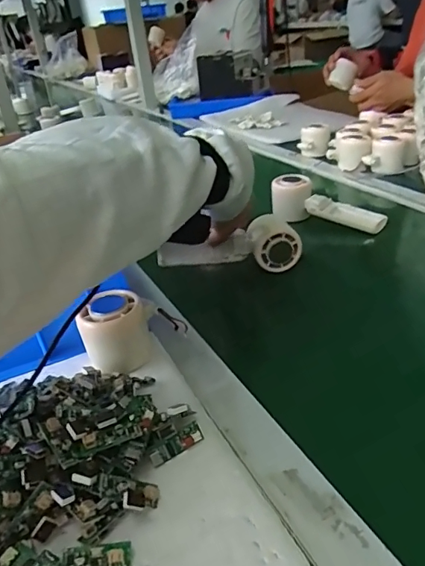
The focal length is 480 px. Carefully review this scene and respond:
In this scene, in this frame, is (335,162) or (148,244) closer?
(148,244)

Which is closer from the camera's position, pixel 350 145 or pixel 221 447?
pixel 221 447

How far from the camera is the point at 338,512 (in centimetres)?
29.1

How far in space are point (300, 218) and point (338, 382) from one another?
322 mm

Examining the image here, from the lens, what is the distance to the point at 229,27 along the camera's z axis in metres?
1.933

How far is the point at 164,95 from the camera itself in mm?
1654

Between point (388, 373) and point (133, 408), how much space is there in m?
0.610

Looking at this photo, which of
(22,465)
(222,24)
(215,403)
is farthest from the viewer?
(222,24)

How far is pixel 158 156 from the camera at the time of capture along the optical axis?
34.0 cm

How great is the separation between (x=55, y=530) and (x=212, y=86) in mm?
1324

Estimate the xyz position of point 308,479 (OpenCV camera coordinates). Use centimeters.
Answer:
(6.4, 13.1, 31.4)

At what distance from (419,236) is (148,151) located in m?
0.579

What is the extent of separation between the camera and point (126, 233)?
319 millimetres

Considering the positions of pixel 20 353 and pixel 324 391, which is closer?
pixel 20 353

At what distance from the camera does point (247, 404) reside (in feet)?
1.274

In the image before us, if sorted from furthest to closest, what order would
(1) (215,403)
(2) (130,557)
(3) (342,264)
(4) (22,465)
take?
(3) (342,264) → (1) (215,403) → (4) (22,465) → (2) (130,557)

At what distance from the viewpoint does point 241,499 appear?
0.960 feet

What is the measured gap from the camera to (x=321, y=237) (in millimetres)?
683

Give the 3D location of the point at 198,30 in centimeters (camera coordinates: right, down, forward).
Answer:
(-5.3, -99.3, 191.3)

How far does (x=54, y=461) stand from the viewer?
30.2 cm

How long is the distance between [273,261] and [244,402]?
0.694 ft

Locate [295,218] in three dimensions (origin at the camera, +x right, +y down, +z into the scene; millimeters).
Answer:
(120, -94, 693)

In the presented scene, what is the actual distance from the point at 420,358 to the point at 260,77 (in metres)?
0.941
